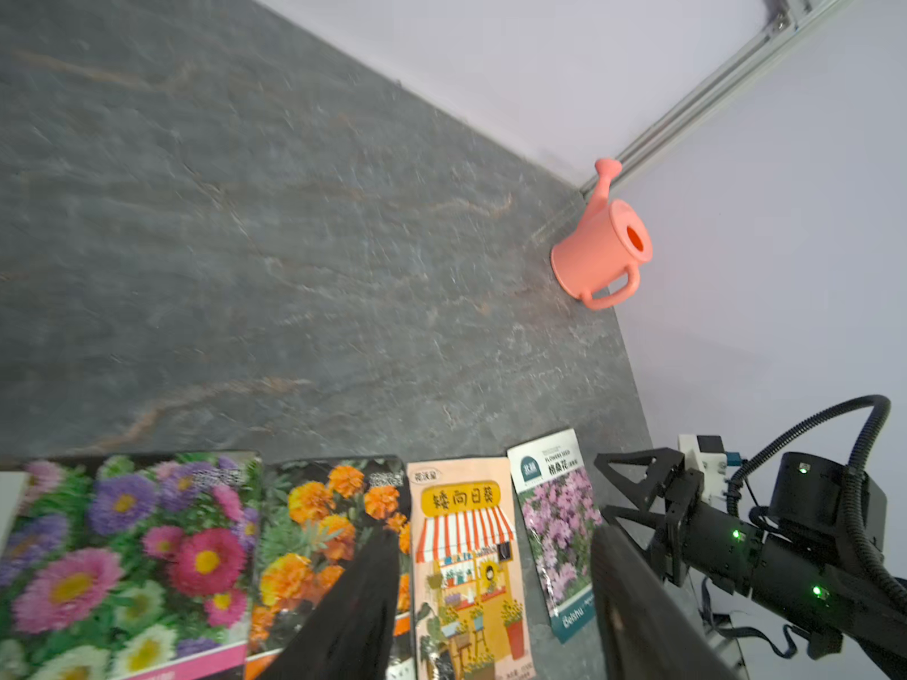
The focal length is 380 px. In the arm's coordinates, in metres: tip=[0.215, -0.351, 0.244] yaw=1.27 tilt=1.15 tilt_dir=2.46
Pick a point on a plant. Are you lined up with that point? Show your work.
Plant: at (511, 607)
Going straight down, the gripper lands at: (262, 570)
Offset right in the image ~ 0.210 m
Offset up in the image ~ -0.025 m
Image right, in the arm's axes = (cos(yaw), sin(yaw)) = (cos(1.27), sin(1.27)) = (0.296, 0.955)
Image up, in the arm's axes = (-sin(yaw), cos(yaw)) = (-0.955, 0.296)
Move = offset right * image right + offset up * image up = 0.210 * (0.296, 0.955) + (-0.025) * (-0.955, 0.296) = (0.086, 0.193) m
Goal = tip + move = (0.215, -0.351) + (0.086, 0.193) = (0.301, -0.158) m
Length of the move = sqrt(0.086**2 + 0.193**2) = 0.211 m
Lined up (within 0.02 m)? 0.211 >= 0.02, so no
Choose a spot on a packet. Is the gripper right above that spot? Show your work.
Packet: at (552, 485)
Going straight down, the gripper lands at: (262, 570)
Offset right in the image ~ 0.276 m
Offset up in the image ~ 0.080 m
Image right, in the arm's axes = (cos(yaw), sin(yaw)) = (cos(1.27), sin(1.27)) = (0.296, 0.955)
Image up, in the arm's axes = (-sin(yaw), cos(yaw)) = (-0.955, 0.296)
Move = offset right * image right + offset up * image up = 0.276 * (0.296, 0.955) + 0.080 * (-0.955, 0.296) = (0.005, 0.287) m
Goal = tip + move = (0.215, -0.351) + (0.005, 0.287) = (0.220, -0.064) m
Length of the move = sqrt(0.005**2 + 0.287**2) = 0.287 m
Lined up (within 0.02 m)? 0.287 >= 0.02, so no
